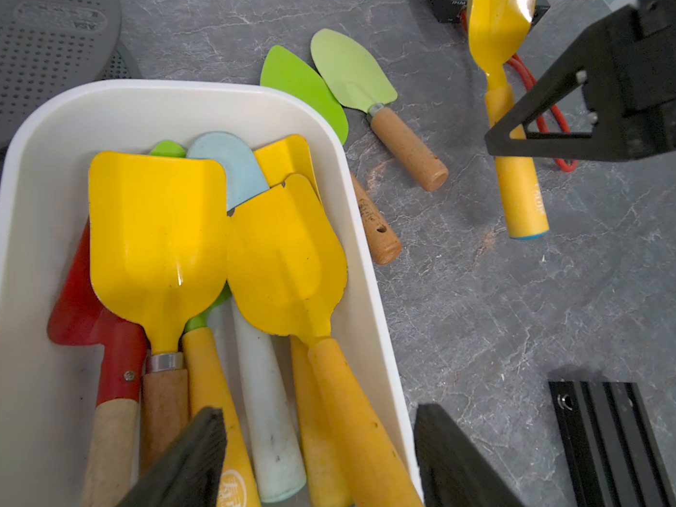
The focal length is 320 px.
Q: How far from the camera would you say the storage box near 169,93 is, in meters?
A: 0.167 m
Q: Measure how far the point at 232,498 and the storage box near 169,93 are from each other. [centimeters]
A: 19.1 cm
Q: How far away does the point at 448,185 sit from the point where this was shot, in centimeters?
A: 30.0 cm
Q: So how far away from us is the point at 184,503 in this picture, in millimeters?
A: 75 mm
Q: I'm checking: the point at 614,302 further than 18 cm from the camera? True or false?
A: true
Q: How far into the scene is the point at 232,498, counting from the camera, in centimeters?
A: 14.5 cm
